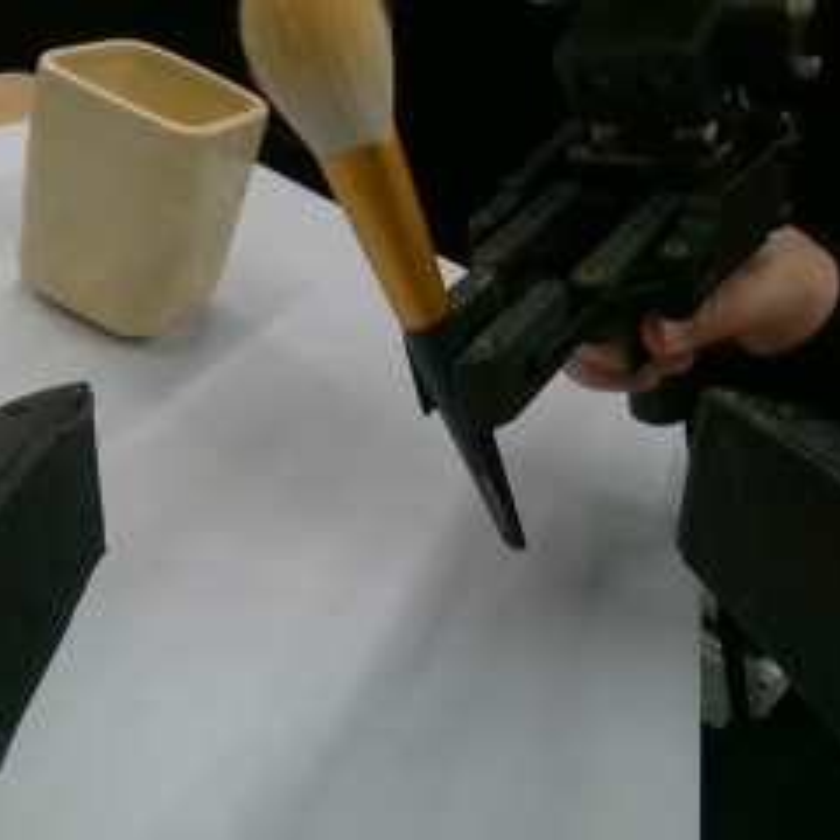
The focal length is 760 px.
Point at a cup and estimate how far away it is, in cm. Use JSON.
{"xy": [148, 131], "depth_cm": 30.1}
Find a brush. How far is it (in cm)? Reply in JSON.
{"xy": [316, 43], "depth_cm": 12.7}
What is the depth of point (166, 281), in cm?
34.6
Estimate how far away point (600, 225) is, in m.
0.232
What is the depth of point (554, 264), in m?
0.232
